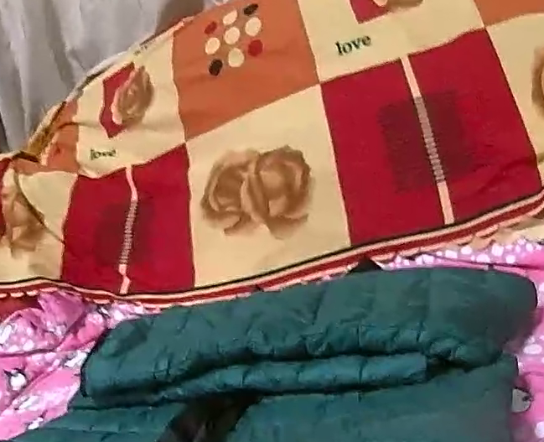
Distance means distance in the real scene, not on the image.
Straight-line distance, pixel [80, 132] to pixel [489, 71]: 78.7 cm.
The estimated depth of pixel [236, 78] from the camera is 87.7 cm.
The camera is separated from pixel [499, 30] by 67.0 cm.
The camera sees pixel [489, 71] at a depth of 67.1 cm.
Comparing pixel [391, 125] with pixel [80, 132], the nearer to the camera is pixel [391, 125].
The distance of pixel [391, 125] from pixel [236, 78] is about 29.2 cm.
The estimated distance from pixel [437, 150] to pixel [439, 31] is 19.5 cm.
